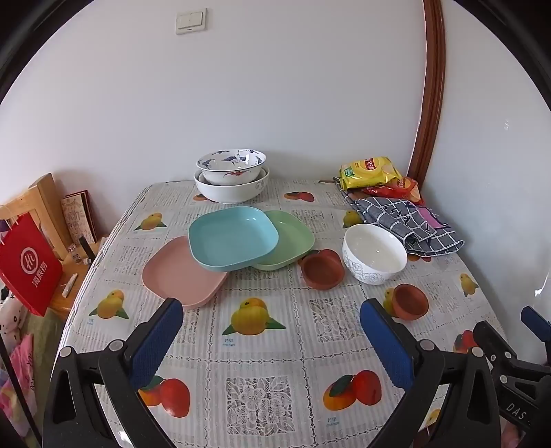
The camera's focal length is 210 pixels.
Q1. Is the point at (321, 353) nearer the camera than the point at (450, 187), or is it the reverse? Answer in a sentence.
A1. In this photo, of the point at (321, 353) and the point at (450, 187), the one closer to the camera is the point at (321, 353).

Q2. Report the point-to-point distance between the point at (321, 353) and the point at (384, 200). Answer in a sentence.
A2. In the real scene, the point at (321, 353) and the point at (384, 200) are separated by 42.2 cm, point to point.

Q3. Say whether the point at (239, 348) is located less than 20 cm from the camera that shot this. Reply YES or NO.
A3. NO.

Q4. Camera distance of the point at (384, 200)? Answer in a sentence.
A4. The distance between the lens and the point at (384, 200) is 49.5 cm.

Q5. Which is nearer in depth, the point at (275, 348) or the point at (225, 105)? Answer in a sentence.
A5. Of the point at (275, 348) and the point at (225, 105), the lower depth value goes to the point at (275, 348).

